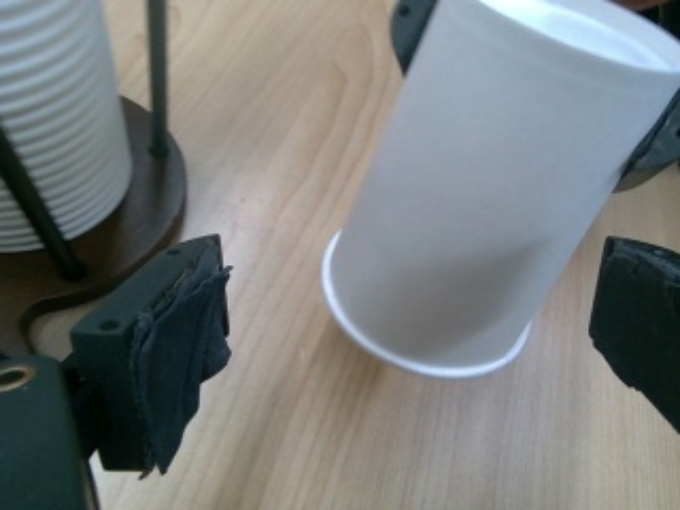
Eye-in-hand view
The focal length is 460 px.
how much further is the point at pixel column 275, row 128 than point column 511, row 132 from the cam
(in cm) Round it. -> 15
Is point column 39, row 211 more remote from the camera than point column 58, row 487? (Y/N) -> Y
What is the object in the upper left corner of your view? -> It's a stack of white ribbed cups, standing in a dark holder with upright rods.
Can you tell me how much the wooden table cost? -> No, I can't tell what the table cost just by looking at it.
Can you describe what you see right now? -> I see a plain white cup held upside down and tilted by another gripper above a light wooden surface, with a dark holder of stacked white cups to the left and my own dark gripper fingers at the edges.
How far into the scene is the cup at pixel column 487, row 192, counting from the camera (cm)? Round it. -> 10
